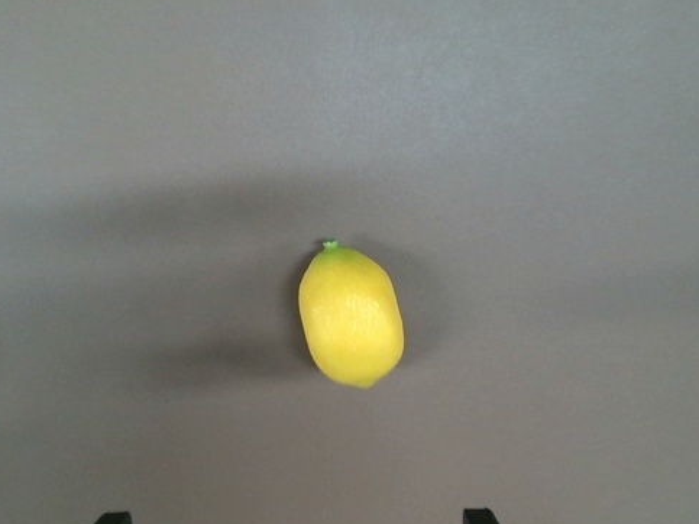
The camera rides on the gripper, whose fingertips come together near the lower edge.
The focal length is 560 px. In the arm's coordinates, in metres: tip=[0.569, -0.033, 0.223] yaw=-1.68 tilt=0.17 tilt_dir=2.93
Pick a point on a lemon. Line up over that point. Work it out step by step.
Lemon: pixel (348, 300)
Spot straight below the gripper: (319, 335)
Error right in the image ≈ 0.017 m
Error up in the image ≈ 0.020 m
Image right, in the arm's axes = (cos(yaw), sin(yaw)) = (cos(-1.68), sin(-1.68)) = (-0.109, -0.994)
Image up, in the arm's axes = (-sin(yaw), cos(yaw)) = (0.994, -0.109)
Move = error right × image right + error up × image up = 0.017 × (-0.109, -0.994) + 0.020 × (0.994, -0.109) = (0.018, -0.019) m
Goal = tip + move = (0.569, -0.033) + (0.018, -0.019) = (0.587, -0.052) m
Distance to move = √(0.018² + (-0.019)²) = 0.026 m
Lined up before moving (within 0.02 m)? 0.026 ≥ 0.02, so no
